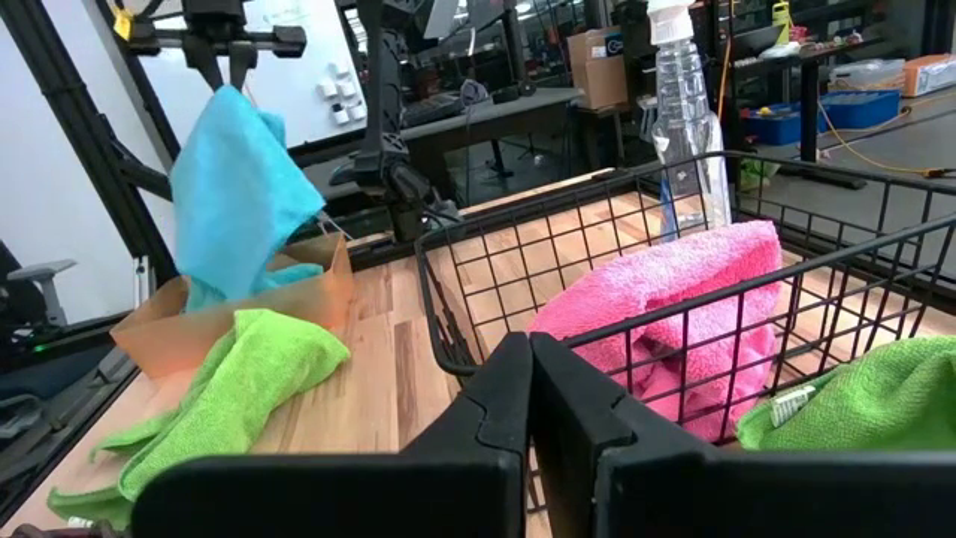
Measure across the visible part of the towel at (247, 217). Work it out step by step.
Real span ≈ 22.2 cm
Endpoints: (223, 88), (261, 292)
Apparent span = √((261 − 223)² + (292 − 88)²) = 208 px
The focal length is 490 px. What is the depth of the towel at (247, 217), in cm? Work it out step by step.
Distance = focal length × real span ÷ apparent span = 490 × 22.2 ÷ 208 = 52.3 cm
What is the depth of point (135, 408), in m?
0.514
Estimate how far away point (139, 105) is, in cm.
298.8
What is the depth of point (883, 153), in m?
3.157
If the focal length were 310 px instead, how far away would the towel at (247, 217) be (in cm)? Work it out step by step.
Distance = focal length × real span ÷ apparent span = 310 × 22.2 ÷ 208 = 33.1 cm
